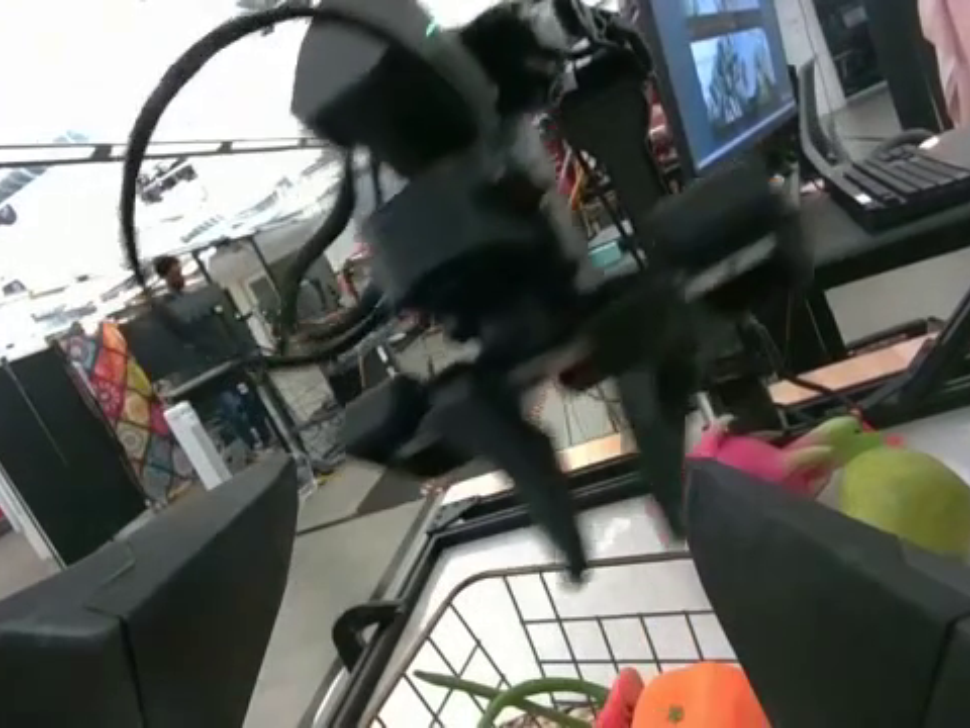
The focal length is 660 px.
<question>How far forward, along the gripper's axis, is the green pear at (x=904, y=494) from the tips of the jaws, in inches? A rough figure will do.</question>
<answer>The forward offset of the green pear at (x=904, y=494) from the gripper's fingertips along the gripper's pointing direction is 10 in.</answer>
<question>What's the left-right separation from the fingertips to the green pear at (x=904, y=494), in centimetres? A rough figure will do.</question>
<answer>To line the gripper up with the green pear at (x=904, y=494), it needs to move 28 cm to the right.</answer>
